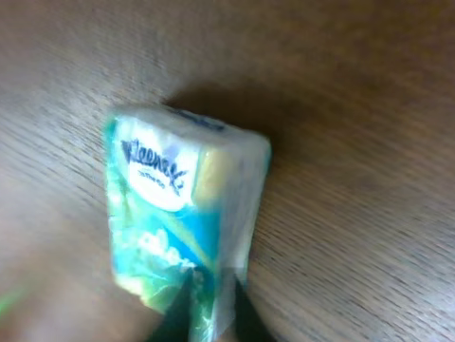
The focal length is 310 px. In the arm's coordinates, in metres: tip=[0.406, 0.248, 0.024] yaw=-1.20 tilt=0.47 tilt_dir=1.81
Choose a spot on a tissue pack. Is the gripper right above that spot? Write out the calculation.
Tissue pack: at (180, 223)
Spot straight below the gripper: (209, 283)
Offset right in the image ≈ -0.003 m
Offset up in the image ≈ 0.026 m
Image right, in the arm's axes = (cos(yaw), sin(yaw)) = (cos(-1.20), sin(-1.20)) = (0.362, -0.932)
Image up, in the arm's axes = (-sin(yaw), cos(yaw)) = (0.932, 0.362)
Move = offset right × image right + offset up × image up = -0.003 × (0.362, -0.932) + 0.026 × (0.932, 0.362) = (0.023, 0.012) m
Goal = tip + move = (0.406, 0.248) + (0.023, 0.012) = (0.429, 0.260) m
Length of the move = √(0.023² + 0.012²) = 0.026 m
Lined up (within 0.02 m)? 0.026 ≥ 0.02, so no
